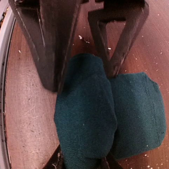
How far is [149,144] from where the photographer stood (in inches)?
4.01

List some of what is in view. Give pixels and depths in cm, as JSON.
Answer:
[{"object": "socks", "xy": [85, 112], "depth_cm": 7.2}]

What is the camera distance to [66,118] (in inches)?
2.89

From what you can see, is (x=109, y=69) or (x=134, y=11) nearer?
(x=134, y=11)

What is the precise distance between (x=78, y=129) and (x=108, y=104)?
26 millimetres

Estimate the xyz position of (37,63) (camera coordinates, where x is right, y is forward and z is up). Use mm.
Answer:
(-29, 70, 13)

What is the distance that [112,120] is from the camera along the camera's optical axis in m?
0.07

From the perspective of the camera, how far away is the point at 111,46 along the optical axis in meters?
0.14

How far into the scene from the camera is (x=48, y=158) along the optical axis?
0.300 feet

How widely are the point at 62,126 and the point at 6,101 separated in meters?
0.07

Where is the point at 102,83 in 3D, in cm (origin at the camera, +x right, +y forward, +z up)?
(1.3, 8.3, 0.1)

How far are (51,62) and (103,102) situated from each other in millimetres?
41

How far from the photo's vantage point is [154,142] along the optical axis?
0.339 ft

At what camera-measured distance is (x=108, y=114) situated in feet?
0.24

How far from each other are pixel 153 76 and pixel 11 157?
0.612ft

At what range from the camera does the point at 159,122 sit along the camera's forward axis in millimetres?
112

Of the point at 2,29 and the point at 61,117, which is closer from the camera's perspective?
the point at 61,117
